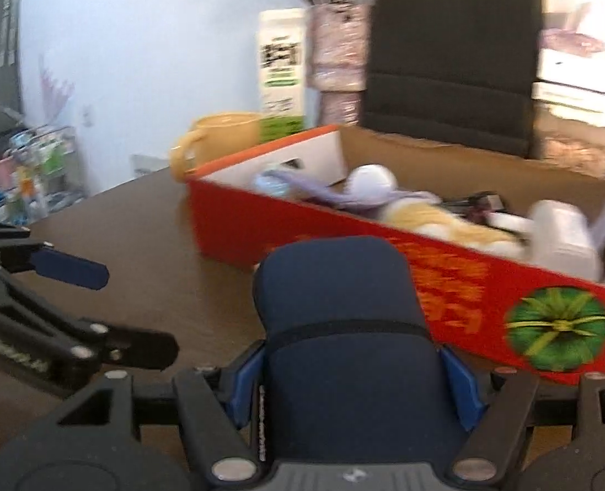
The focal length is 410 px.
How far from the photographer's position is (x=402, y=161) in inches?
17.57

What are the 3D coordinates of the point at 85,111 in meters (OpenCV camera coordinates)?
(-0.933, -0.561, 1.499)

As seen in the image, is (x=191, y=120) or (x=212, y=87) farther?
(x=191, y=120)

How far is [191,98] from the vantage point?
1050mm

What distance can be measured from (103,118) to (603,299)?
1.640 m

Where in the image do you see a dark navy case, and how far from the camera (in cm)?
[342,329], 12.4 cm

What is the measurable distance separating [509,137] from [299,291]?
0.476m

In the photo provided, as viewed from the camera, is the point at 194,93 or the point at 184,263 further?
the point at 194,93

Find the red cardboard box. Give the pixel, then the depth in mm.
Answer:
[476, 289], 206 mm

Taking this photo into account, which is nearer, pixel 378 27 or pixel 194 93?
pixel 378 27

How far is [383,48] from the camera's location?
56.7 centimetres

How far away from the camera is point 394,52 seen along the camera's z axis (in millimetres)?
558

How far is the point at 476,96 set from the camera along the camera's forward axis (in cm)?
50.3

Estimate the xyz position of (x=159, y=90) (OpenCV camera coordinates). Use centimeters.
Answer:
(-44.6, -46.6, 113.4)

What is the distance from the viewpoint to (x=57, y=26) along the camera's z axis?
4.870ft

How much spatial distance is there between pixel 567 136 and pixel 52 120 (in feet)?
7.251

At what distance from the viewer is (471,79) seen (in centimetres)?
49.8

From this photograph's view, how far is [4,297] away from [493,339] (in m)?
0.239

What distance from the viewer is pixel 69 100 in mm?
1583
